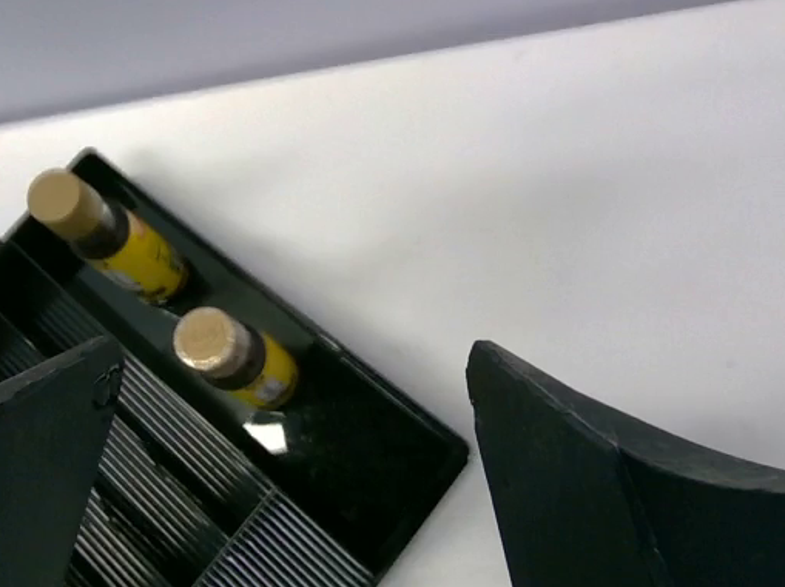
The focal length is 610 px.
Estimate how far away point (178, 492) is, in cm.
39.0
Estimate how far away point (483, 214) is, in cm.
42.8
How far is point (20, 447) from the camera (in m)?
0.10
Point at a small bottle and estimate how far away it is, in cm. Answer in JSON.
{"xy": [101, 228], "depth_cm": 31.7}
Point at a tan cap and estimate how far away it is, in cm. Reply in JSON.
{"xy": [62, 201], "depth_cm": 29.3}
